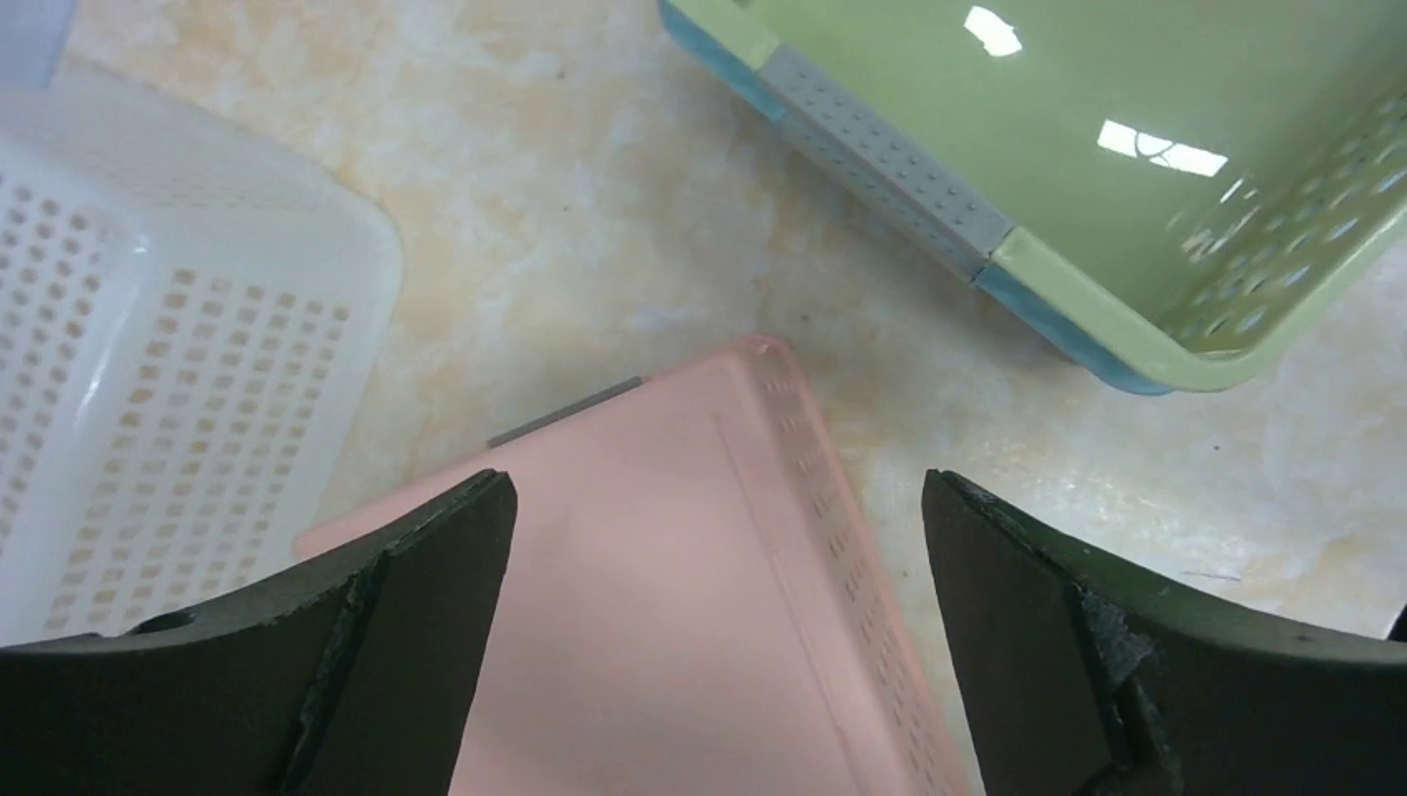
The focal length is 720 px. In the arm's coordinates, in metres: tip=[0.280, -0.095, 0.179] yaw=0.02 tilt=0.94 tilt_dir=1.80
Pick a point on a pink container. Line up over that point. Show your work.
Pink container: at (701, 664)
Spot straight below the gripper: (787, 469)
Gap right in the image ≈ -0.028 m
Gap up in the image ≈ -0.064 m
Image right, in the arm's axes = (cos(yaw), sin(yaw)) = (cos(0.02), sin(0.02)) = (1.000, 0.020)
Image up, in the arm's axes = (-sin(yaw), cos(yaw)) = (-0.020, 1.000)
Move = gap right * image right + gap up * image up = -0.028 * (1.000, 0.020) + (-0.064) * (-0.020, 1.000) = (-0.027, -0.065) m
New position = tip + move = (0.280, -0.095) + (-0.027, -0.065) = (0.253, -0.160) m
Length of the move = sqrt((-0.027)^2 + (-0.065)^2) = 0.070 m
Already lined up (within 0.02 m)? 0.070 >= 0.02, so no
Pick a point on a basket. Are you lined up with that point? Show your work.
Basket: at (1135, 156)
Spot straight below the gripper: (787, 469)
Gap right in the image ≈ 0.118 m
Gap up in the image ≈ 0.114 m
Image right, in the arm's axes = (cos(yaw), sin(yaw)) = (cos(0.02), sin(0.02)) = (1.000, 0.020)
Image up, in the arm's axes = (-sin(yaw), cos(yaw)) = (-0.020, 1.000)
Move = gap right * image right + gap up * image up = 0.118 * (1.000, 0.020) + 0.114 * (-0.020, 1.000) = (0.116, 0.116) m
New position = tip + move = (0.280, -0.095) + (0.116, 0.116) = (0.396, 0.021) m
Length of the move = sqrt(0.116^2 + 0.116^2) = 0.164 m
Lined up (within 0.02 m)? 0.164 >= 0.02, so no
